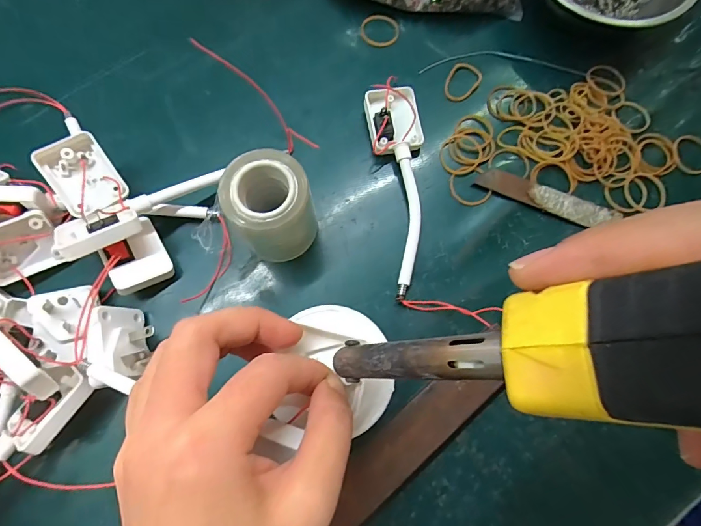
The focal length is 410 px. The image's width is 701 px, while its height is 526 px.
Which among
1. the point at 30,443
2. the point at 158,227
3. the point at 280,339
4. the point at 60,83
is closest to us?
the point at 280,339

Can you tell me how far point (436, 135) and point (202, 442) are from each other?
0.266 meters

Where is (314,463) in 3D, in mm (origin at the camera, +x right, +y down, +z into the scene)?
(-13, 72, 145)

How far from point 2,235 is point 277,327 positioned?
0.224m

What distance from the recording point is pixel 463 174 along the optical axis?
304mm

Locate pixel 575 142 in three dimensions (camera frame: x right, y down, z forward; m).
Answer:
(0.169, -0.091, 0.306)

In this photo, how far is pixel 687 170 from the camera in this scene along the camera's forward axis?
1.009 ft

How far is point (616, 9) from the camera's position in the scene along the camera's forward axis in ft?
1.121

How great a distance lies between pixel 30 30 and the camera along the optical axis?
1.095ft

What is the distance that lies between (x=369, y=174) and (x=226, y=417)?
0.699 ft

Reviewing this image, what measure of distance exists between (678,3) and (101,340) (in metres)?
0.480

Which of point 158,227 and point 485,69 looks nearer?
point 158,227

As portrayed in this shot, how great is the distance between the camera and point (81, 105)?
319 mm

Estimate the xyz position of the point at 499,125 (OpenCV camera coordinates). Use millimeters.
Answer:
(116, -107, 317)

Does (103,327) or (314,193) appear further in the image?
(314,193)

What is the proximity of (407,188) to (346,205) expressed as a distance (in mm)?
46

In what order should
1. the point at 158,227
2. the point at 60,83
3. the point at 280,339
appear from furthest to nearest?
1. the point at 60,83
2. the point at 158,227
3. the point at 280,339

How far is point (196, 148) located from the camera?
314 mm

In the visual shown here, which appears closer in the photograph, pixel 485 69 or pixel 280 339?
pixel 280 339

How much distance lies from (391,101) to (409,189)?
7.1cm

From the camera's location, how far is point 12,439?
0.754ft

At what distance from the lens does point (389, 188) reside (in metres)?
0.297

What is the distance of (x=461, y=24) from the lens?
346 millimetres
